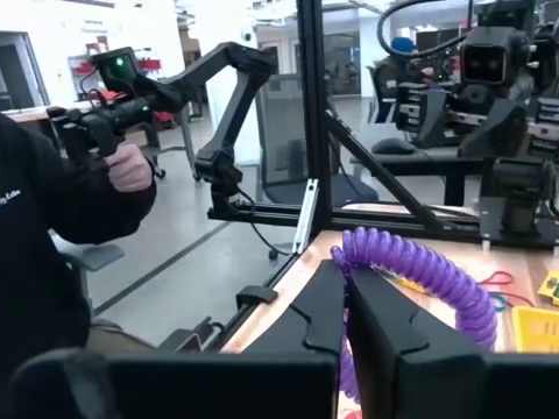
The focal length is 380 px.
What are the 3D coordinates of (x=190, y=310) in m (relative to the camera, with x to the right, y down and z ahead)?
(-0.472, 0.538, 2.063)

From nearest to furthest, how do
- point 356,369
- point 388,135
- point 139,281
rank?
point 356,369 → point 388,135 → point 139,281

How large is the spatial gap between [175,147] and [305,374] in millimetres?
5006

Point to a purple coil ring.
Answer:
(423,283)

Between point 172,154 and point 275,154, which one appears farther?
point 172,154

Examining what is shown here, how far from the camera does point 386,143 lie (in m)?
1.063

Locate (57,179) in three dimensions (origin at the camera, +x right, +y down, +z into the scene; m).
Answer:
(-0.358, -0.048, 0.640)

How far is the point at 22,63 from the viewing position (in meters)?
4.768

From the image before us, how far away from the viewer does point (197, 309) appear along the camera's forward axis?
2065 millimetres

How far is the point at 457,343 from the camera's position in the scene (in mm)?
59

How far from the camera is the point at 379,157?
3.402 feet

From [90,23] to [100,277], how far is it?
13.766ft

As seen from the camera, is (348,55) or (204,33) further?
(348,55)

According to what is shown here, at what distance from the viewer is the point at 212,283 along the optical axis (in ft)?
7.536

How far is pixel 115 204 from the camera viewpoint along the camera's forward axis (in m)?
0.638

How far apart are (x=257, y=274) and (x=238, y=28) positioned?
2861 mm

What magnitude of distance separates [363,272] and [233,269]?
2.377 meters

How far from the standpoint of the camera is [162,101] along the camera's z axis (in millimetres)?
626
